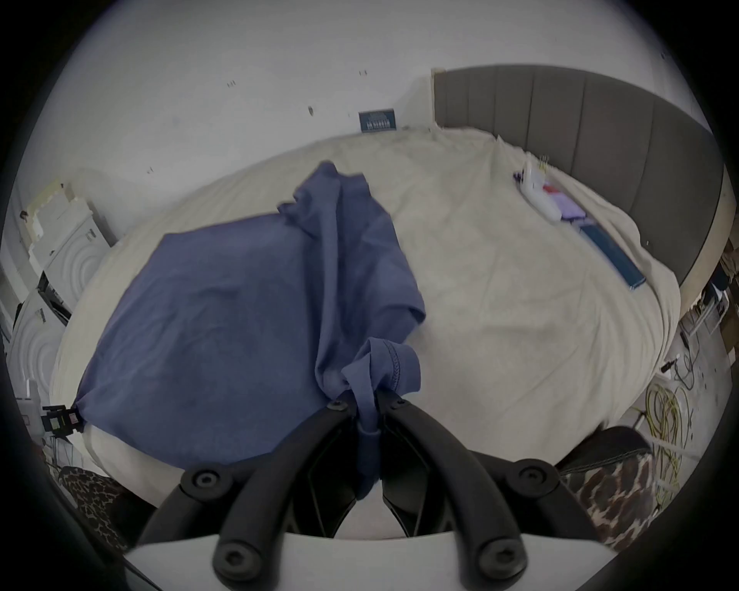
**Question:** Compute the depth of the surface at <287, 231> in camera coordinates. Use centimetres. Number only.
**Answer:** 25.0

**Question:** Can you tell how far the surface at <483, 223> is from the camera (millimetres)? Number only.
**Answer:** 252

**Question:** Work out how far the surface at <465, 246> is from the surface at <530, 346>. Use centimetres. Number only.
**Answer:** 13.1

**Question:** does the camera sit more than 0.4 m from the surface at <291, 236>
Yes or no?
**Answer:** no

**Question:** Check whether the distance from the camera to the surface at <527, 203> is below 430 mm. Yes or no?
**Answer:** yes

